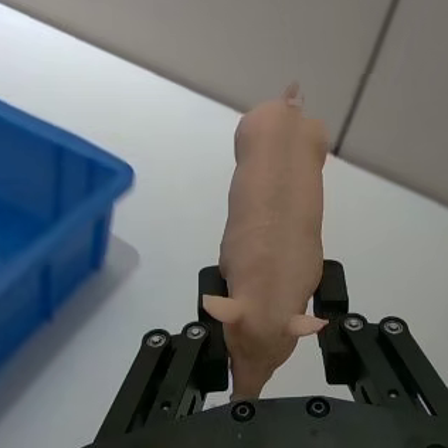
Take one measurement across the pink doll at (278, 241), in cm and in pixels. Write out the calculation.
Actual span ≈ 2.9 cm
Opposite edges: (221, 240), (322, 243)
Span in the image = √((322 - 221)² + (243 - 240)²) = 101 px
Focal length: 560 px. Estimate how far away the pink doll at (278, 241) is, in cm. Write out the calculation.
Distance = focal length · actual span / span in the image = 560 · 2.9 / 101 = 16.1 cm
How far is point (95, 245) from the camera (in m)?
0.335
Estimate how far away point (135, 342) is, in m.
0.319
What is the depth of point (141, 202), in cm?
41.9
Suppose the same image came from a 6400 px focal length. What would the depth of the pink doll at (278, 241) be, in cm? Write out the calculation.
Distance = focal length · actual span / span in the image = 6400 · 2.9 / 101 = 183.8 cm
